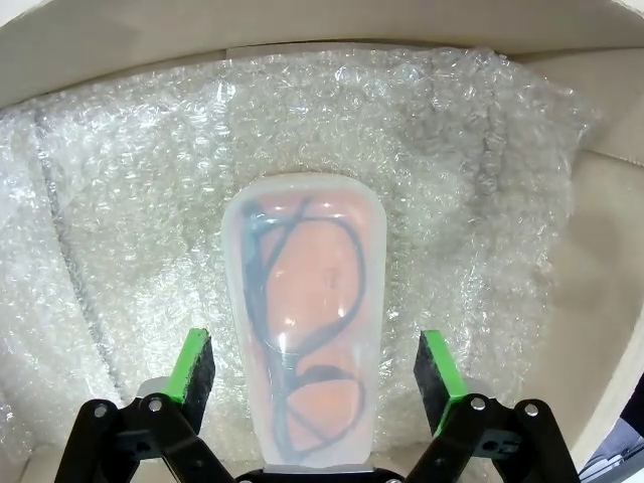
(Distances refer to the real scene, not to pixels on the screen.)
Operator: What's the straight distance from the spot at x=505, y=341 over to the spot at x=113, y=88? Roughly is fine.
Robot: 206 mm
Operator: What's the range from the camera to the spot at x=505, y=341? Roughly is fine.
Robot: 153 mm
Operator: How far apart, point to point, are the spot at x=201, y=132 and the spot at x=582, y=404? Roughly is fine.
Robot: 188 mm
